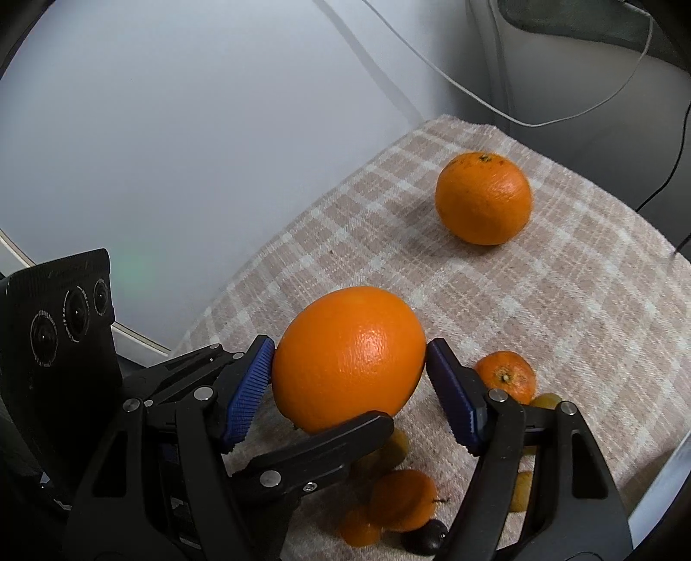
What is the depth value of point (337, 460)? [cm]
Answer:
7.1 cm from the camera.
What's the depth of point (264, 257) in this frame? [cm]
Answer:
About 26.0 cm from the camera.
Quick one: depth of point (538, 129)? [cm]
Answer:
28.1 cm, roughly.
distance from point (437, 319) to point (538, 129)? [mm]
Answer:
I'd say 358 mm.
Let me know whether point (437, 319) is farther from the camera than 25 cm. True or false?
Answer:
False
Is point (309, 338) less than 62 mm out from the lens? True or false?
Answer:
False
